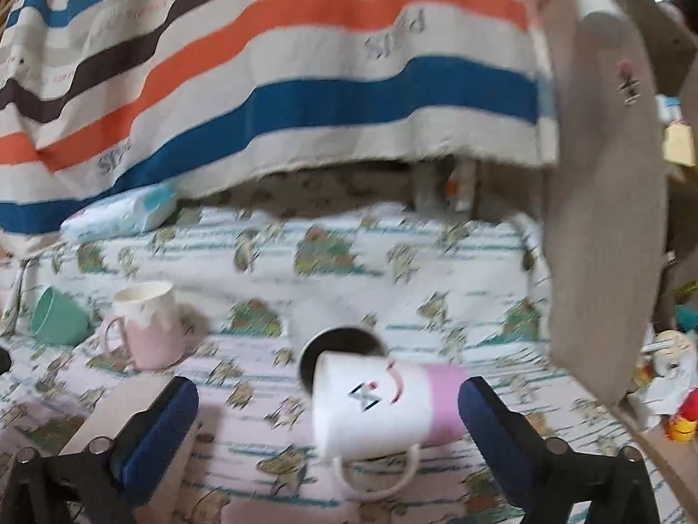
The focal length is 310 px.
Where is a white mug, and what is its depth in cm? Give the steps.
Location: (319, 324)
Edges: (293, 352), (360, 320)
Apparent size = sqrt((360 - 293)**2 + (352 - 320)**2) = 74 px
True size ~ 6.6 cm
Distance = focal length * true size / apparent size = 310 * 6.6 / 74 = 27.6 cm
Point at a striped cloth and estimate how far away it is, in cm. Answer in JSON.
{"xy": [217, 67], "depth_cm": 33.4}
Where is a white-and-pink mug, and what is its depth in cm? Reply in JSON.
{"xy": [147, 313], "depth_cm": 29.8}
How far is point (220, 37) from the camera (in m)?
0.31
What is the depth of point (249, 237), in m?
0.38
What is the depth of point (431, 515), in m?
0.15
